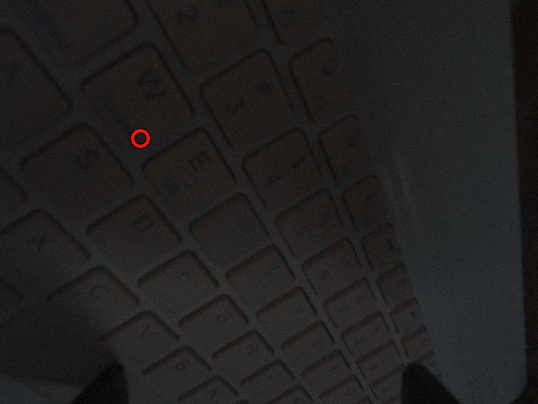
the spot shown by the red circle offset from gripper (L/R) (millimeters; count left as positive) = 23
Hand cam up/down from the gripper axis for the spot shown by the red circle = up
